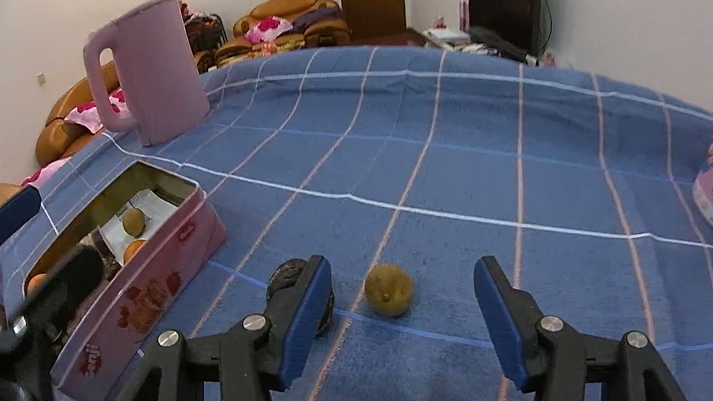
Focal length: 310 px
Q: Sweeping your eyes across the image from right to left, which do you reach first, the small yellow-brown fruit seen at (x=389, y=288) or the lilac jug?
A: The small yellow-brown fruit
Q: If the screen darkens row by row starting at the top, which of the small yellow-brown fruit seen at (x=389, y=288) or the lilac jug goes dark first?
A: The lilac jug
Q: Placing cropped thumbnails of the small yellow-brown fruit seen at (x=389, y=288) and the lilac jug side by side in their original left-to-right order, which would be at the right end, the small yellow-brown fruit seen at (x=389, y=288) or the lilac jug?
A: The small yellow-brown fruit
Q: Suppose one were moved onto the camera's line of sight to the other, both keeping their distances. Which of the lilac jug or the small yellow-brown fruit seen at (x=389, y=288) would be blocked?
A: The lilac jug
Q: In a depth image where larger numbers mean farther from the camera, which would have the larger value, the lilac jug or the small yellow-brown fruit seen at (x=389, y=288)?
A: The lilac jug
